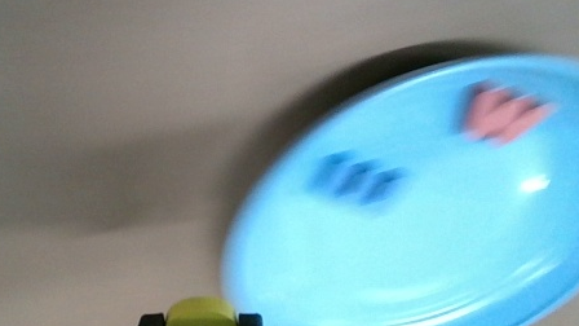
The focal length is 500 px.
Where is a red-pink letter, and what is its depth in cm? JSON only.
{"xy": [500, 110], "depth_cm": 20.5}
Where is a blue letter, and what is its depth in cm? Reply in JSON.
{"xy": [350, 177], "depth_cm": 22.3}
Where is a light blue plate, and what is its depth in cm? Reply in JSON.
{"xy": [440, 217], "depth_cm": 25.2}
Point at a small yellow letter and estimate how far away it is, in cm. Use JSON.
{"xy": [200, 309], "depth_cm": 14.8}
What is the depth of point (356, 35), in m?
0.192
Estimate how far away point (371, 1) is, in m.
0.185
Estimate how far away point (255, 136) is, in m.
0.214
